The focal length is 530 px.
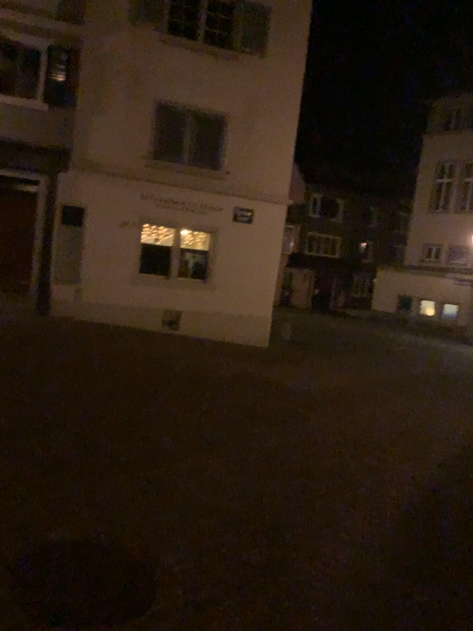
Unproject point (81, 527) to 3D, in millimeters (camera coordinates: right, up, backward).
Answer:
(-912, -1293, -3113)

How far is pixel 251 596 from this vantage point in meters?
2.79

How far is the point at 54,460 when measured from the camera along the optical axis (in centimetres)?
395

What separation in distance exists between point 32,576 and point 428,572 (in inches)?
95.6

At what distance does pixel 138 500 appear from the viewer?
142 inches

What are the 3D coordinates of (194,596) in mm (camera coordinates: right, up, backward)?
(-210, -1475, -2701)

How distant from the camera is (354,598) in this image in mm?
2986

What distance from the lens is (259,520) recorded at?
369 cm

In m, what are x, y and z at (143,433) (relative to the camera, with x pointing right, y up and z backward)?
(-0.86, -1.16, -4.88)

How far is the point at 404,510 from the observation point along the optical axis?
437 centimetres

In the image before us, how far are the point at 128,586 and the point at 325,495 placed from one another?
84.0 inches

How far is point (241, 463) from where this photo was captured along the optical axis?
4676mm

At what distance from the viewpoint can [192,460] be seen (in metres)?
4.50

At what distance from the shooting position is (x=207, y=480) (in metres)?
4.17
